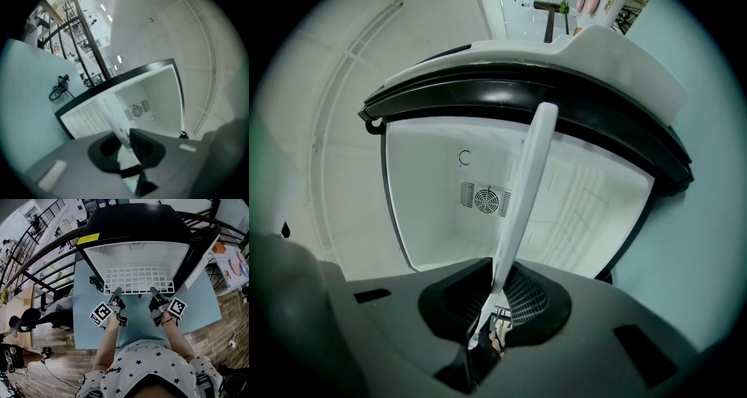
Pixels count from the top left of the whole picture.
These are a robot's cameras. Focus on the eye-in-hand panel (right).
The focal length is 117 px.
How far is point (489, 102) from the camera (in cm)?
8.1
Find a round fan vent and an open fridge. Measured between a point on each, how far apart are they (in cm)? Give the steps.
Round fan vent: pixel (487, 201), depth ≈ 36.6 cm
Open fridge: pixel (425, 210), depth ≈ 28.5 cm
Gap across the image ≈ 16.3 cm
Depth gap = 36.6 - 28.5 = 8.1 cm
Distance = √(gap across the image² + depth gap²) = √(16.3² + 8.1²) = 18.2 cm
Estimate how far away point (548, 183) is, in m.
0.308
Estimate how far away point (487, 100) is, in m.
0.080
